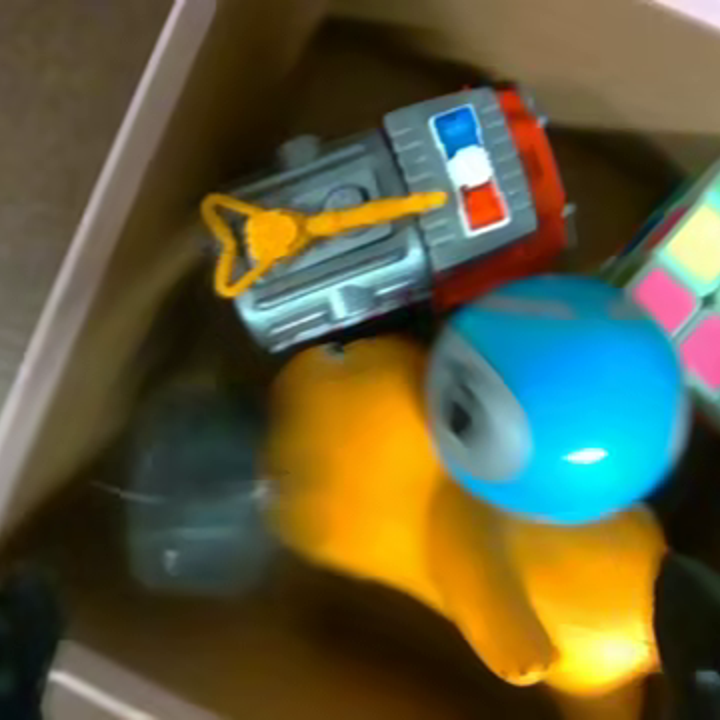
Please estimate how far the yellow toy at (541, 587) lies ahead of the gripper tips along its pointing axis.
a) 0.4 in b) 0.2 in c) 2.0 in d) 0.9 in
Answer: c)
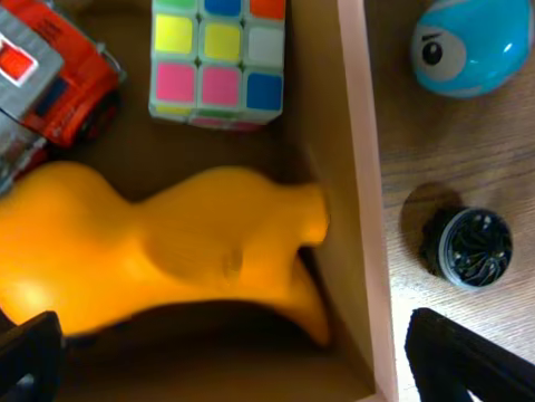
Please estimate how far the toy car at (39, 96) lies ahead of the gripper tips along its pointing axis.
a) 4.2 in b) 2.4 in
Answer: b)
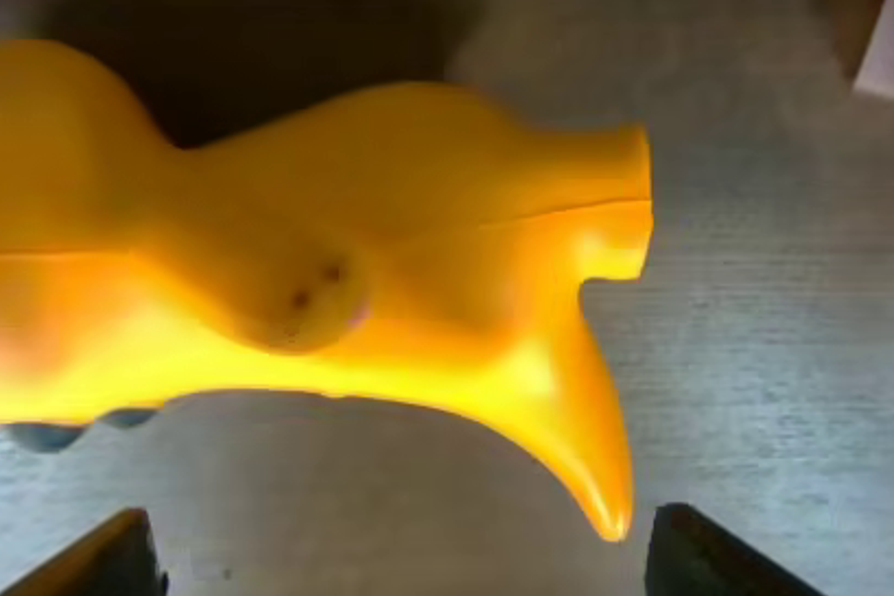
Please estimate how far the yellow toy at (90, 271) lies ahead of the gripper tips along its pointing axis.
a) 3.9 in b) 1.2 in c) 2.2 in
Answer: b)
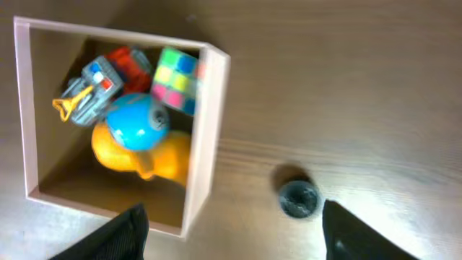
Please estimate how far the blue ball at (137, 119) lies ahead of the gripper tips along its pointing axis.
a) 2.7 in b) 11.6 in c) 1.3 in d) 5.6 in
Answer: d)
